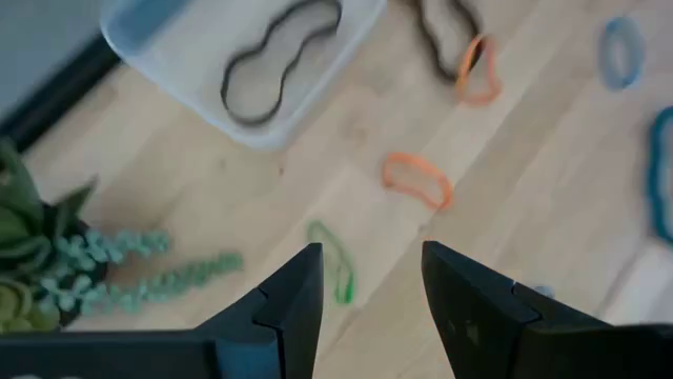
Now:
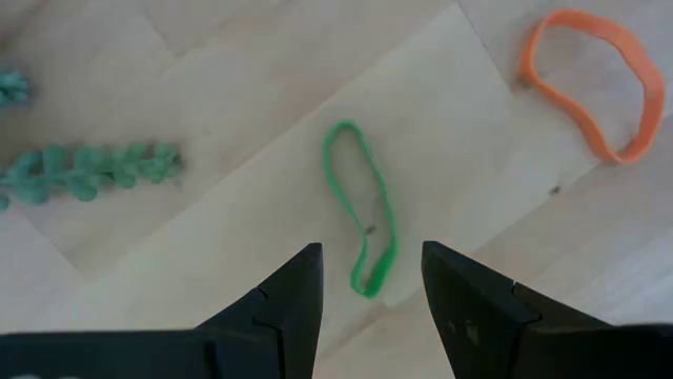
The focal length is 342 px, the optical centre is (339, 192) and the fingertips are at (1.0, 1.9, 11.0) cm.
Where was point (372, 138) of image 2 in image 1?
[330, 226]
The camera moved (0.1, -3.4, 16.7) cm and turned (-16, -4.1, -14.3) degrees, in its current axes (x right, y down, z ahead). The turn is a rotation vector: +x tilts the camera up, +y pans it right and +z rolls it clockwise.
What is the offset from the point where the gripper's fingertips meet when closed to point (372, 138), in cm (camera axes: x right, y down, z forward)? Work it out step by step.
Match in image 1: (330, 226)
Lens distortion: small, but the parallax is too slight for a reliable depth
Estimated depth ≈ 15.1 cm
Right of the camera = (x − centre x) × depth ÷ focal length = (372 − 339) × 15.1 ÷ 342 = 1.5 cm
Down from the camera = (y − centre y) × depth ÷ focal length = (138 − 192) × 15.1 ÷ 342 = -2.4 cm
Offset = (right, down, depth) − fingertips = (1.5, -2.4, 15.1) − (1.0, 1.9, 11.0) = (0.5, -4.3, 4.1) cm
Between the fingers? no
